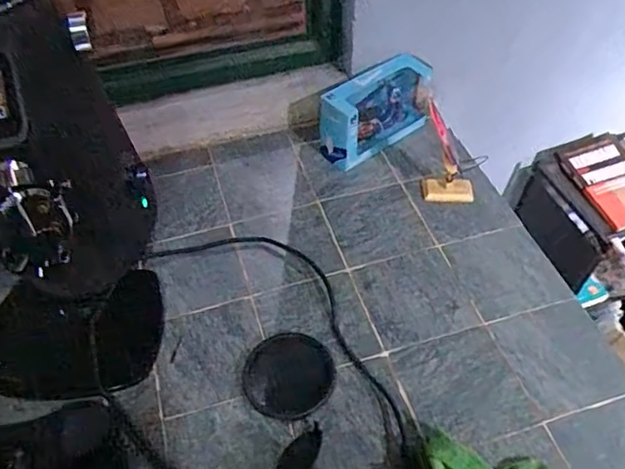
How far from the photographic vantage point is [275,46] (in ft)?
3.40

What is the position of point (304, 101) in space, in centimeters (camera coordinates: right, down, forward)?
(-1.5, -25.3, 105.7)

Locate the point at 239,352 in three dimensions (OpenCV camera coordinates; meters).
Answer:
(-0.100, 0.164, 0.771)

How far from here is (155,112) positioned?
1.01 metres

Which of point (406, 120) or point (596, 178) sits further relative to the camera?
point (596, 178)

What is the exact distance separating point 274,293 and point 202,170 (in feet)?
1.02

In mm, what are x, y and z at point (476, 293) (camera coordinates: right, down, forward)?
(247, 88, 840)

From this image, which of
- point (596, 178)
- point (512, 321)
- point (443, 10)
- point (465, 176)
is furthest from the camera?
point (596, 178)

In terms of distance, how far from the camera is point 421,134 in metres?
1.10

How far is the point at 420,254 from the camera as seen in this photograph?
0.89 metres

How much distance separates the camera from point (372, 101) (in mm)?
1040

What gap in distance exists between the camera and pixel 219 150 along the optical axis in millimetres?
1029

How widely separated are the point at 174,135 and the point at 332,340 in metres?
0.50

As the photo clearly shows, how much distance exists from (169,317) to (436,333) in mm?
384

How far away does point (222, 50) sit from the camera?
3.394 ft

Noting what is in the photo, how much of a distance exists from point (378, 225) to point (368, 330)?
0.21 meters

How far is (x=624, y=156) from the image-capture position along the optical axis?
4.430ft

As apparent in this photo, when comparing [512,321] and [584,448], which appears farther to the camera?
[512,321]

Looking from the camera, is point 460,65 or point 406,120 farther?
point 460,65

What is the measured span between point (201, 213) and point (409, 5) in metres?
0.64

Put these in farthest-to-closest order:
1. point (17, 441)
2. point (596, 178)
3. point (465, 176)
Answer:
1. point (596, 178)
2. point (465, 176)
3. point (17, 441)

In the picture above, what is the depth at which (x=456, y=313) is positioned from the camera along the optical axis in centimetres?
81.1

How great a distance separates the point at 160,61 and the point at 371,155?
17.63 inches
